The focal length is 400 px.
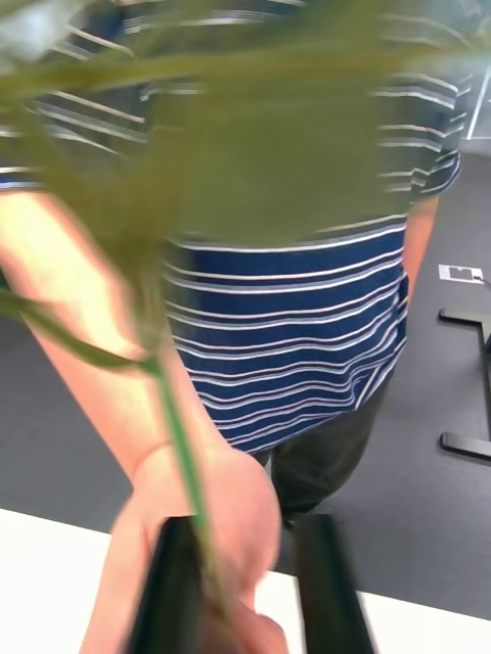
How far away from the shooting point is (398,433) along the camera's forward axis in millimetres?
1385

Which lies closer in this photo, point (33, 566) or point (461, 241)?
point (33, 566)

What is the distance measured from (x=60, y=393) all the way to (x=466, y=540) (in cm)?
151.0

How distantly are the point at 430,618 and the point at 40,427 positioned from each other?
4.825 feet

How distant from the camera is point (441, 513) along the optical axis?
1179 millimetres

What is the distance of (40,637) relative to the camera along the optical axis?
17.07 inches

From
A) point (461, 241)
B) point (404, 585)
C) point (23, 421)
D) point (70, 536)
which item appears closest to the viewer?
point (70, 536)

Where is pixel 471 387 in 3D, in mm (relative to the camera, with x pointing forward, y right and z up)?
(1514, 876, -226)

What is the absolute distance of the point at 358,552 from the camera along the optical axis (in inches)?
44.08

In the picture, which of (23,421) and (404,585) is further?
(23,421)

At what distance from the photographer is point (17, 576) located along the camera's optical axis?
48.0 centimetres

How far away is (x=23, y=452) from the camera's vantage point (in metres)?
1.453

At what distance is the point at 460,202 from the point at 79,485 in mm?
2705

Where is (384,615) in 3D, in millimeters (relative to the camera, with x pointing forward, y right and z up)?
(426, 154, -308)

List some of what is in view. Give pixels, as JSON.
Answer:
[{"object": "green stem", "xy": [185, 460]}]

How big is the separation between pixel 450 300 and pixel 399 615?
1733 millimetres

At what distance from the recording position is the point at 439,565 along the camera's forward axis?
3.540ft

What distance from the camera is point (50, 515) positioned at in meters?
1.273
